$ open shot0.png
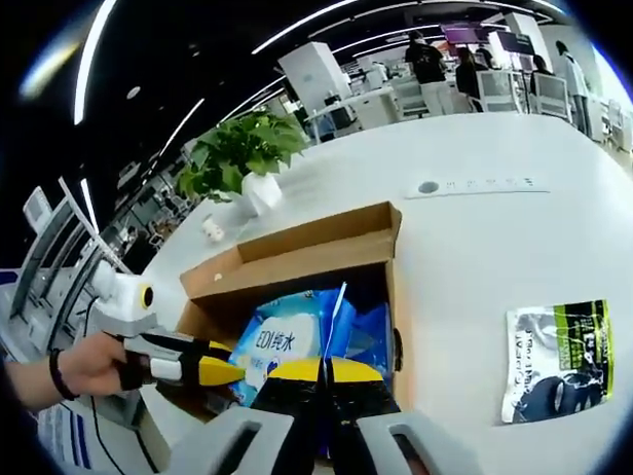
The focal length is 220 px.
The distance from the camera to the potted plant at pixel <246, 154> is 49.6 cm.
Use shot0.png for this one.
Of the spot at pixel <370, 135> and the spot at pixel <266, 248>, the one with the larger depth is the spot at pixel <370, 135>.
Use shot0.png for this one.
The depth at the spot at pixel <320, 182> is 61.1 cm.
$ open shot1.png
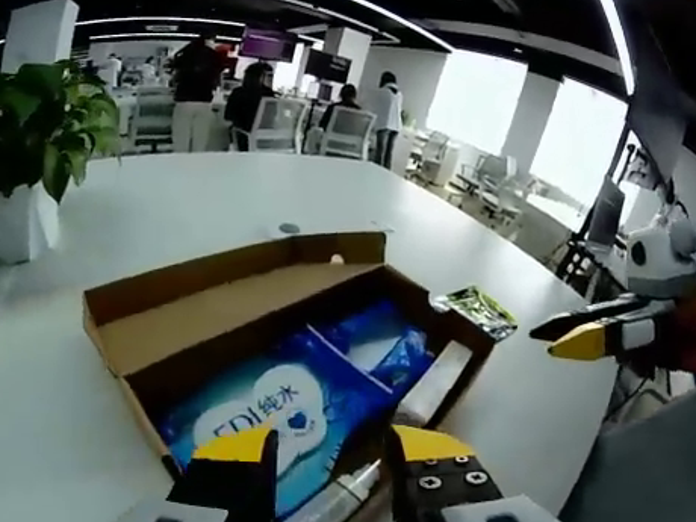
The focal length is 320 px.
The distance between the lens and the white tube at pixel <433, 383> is 25.9 cm.
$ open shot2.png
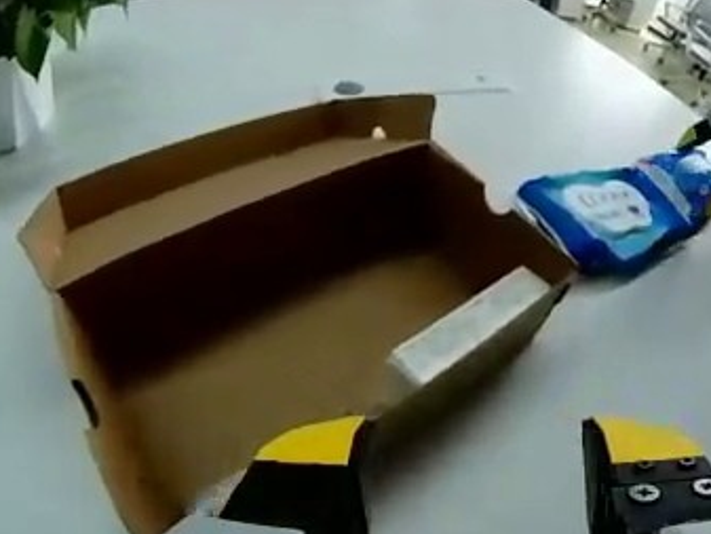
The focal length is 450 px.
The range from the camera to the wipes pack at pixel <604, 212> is 37.2 cm.
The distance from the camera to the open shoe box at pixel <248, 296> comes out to 32.4 cm.
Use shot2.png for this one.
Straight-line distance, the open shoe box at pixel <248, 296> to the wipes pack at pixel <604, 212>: 32.6 cm.
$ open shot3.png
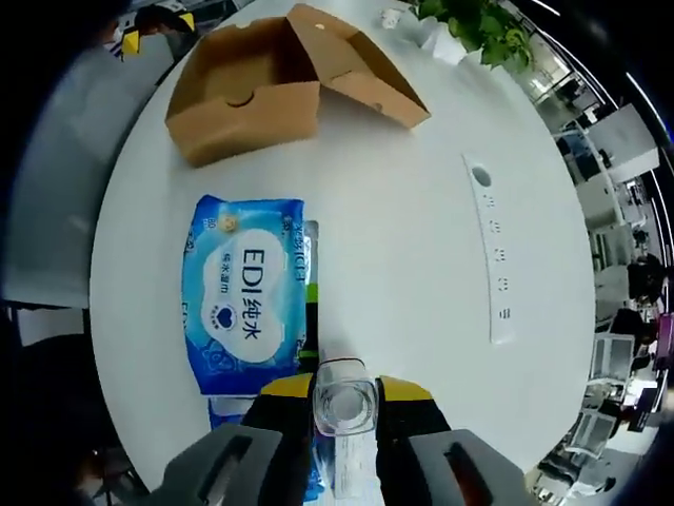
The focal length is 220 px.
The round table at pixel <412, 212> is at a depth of 24.7 cm.
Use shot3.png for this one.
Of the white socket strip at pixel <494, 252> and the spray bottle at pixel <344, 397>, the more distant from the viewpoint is the white socket strip.
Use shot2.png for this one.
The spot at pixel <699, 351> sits 30.6 cm from the camera.
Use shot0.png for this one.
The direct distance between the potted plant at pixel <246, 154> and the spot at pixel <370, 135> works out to 53.9 cm.
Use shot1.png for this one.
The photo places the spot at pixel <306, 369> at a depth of 25.4 cm.
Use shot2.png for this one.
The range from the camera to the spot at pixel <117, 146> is 45.1 cm.
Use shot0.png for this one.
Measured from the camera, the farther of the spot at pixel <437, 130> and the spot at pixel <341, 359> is the spot at pixel <437, 130>.
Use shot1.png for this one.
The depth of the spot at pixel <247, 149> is 256.4 cm.
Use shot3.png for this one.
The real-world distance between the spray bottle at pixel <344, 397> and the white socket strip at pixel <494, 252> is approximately 29.1 cm.
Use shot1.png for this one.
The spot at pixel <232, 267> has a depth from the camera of 38.4 cm.
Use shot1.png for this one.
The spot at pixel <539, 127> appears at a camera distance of 405.7 cm.
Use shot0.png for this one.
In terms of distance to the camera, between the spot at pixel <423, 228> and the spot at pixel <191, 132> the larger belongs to the spot at pixel <191, 132>.
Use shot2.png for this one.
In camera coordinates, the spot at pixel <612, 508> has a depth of 6.6 cm.
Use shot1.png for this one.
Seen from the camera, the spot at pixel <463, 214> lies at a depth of 103.0 cm.
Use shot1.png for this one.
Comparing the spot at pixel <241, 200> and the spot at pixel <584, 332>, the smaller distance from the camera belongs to the spot at pixel <584, 332>.
